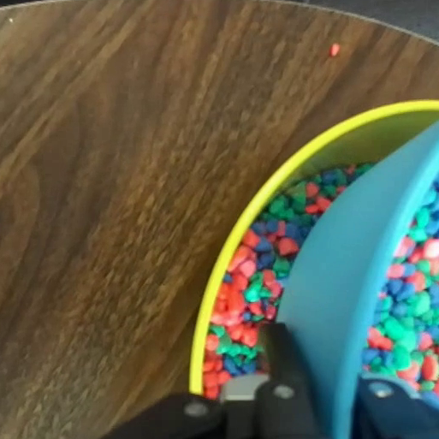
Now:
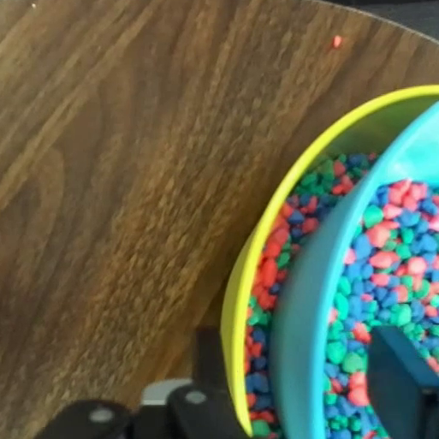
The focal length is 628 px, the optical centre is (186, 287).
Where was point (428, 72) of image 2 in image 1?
[435, 80]
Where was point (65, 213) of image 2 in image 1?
[40, 230]
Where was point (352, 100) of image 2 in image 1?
[349, 111]
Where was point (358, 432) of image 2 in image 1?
out of view
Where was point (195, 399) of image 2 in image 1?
on the gripper
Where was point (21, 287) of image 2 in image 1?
out of view
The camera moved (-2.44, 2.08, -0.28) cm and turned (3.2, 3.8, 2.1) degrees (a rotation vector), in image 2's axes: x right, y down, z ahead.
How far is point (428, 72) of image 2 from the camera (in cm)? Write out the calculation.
In image 1: (435, 80)
Lens distortion: small
Without the rotation = (435, 80) rotated by (-3.2, -3.8, -2.1) degrees = (378, 115)
Parallax in x = 378 − 428 = -50 px
Pixels from centre = 378 − 186 = 192 px
Depth = (focal length × move right − pixels from centre × move ahead) / parallax = (628 × (-2.44) − 192 × (-0.28)) / (-50) = (-1532.32 − (-53.76)) / (-50) = -1478.56 / (-50) = 29.6 cm
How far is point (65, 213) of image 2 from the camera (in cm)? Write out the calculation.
In image 1: (40, 230)
Lens distortion: small
Without the rotation = (40, 230) rotated by (-3.2, -3.8, -2.1) degrees = (-5, 271)
Parallax in x = -5 − 65 = -70 px
Pixels from centre = -5 − 186 = -191 px
Depth = (focal length × move right − pixels from centre × move ahead) / parallax = (628 × (-2.44) − (-191) × (-0.28)) / (-70) = (-1532.32 − 53.48) / (-70) = -1585.8 / (-70) = 22.7 cm
